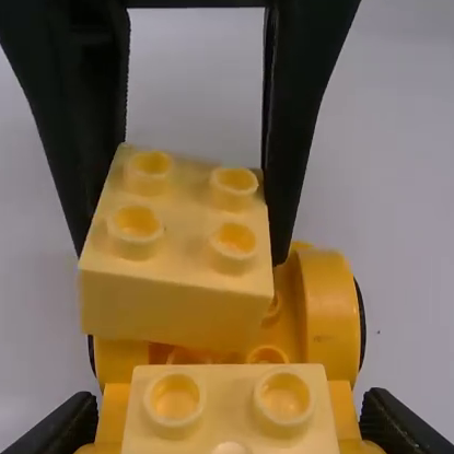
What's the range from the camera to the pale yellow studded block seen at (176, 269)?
7 cm
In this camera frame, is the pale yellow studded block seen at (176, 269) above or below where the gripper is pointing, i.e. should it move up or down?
Up
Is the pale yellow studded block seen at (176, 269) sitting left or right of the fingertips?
Left
